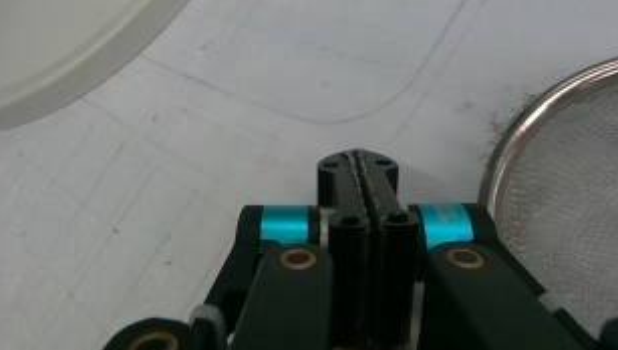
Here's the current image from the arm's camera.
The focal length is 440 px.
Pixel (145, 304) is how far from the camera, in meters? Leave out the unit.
0.124

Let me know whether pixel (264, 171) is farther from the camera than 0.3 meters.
no

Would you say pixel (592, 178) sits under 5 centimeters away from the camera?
no

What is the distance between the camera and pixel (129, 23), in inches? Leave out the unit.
6.2

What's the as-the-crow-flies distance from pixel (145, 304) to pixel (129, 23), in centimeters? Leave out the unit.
10.0

